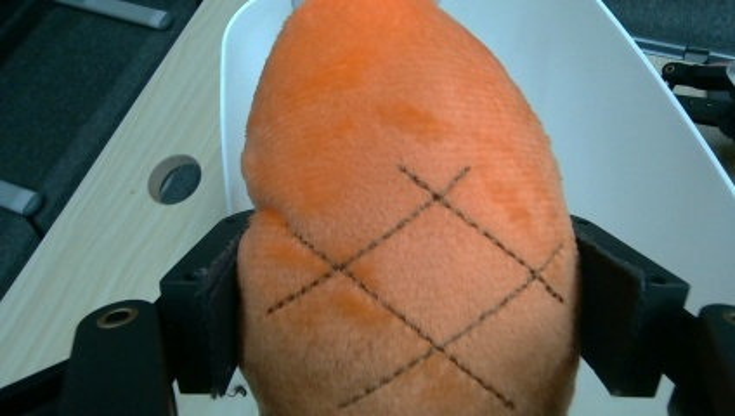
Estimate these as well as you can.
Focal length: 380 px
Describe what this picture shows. A black gripper is holding an orange plush toy over a white bin on a light wooden surface.
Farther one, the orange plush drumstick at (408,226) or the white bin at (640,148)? The white bin is farther.
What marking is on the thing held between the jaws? Dark stitched lines in a crisscross pattern
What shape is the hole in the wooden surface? The hole in the wooden surface is round.
